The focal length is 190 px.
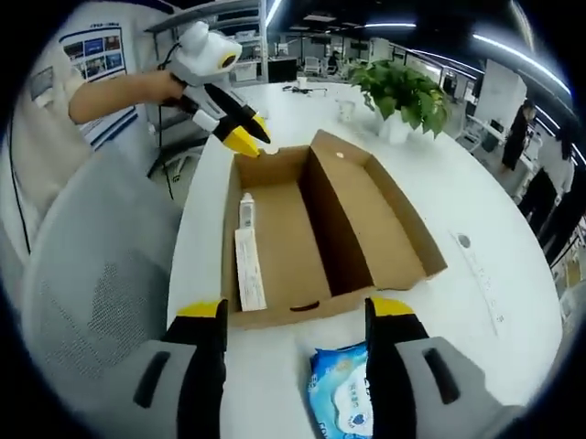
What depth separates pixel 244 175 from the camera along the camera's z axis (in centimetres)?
37.9

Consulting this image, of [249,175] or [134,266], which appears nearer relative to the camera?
[134,266]

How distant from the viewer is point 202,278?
0.273m

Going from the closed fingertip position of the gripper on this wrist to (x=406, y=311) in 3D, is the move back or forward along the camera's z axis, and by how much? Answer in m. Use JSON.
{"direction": "back", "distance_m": 0.055}

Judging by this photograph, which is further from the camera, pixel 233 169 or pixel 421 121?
pixel 421 121

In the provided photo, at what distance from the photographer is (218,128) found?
0.207 meters

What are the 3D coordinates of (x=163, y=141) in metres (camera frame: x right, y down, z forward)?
(-1.238, -0.714, 1.428)

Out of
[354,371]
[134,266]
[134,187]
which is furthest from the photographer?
[134,187]

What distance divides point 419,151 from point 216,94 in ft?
2.197

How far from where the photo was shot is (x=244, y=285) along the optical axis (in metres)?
0.205

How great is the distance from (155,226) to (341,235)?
33.6 cm

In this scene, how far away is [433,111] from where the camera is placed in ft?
1.335

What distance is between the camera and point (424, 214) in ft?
1.188

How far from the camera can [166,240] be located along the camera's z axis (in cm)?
31.9

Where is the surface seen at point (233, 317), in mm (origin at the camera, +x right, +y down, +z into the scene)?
(-59, 100, 165)

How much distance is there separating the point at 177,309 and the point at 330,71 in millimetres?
6511

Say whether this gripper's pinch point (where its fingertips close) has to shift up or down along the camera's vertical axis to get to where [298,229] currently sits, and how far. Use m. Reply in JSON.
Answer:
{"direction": "up", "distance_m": 0.033}

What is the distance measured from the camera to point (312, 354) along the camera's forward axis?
7.97 inches

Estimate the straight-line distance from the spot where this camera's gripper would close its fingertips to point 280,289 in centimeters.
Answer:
14.8

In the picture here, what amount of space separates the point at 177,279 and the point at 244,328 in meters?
0.145

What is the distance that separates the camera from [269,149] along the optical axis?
53.1 centimetres

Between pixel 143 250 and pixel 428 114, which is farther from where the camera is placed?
pixel 428 114

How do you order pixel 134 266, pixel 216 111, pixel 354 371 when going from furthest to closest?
pixel 134 266
pixel 216 111
pixel 354 371

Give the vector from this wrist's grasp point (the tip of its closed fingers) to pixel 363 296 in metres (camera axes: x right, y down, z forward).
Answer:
(0.062, 0.030, 0.054)

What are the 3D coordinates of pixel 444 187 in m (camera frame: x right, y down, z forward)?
(0.435, -0.082, 0.429)

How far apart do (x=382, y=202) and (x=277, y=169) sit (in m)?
0.221

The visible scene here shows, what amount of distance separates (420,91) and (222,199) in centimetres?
62.2
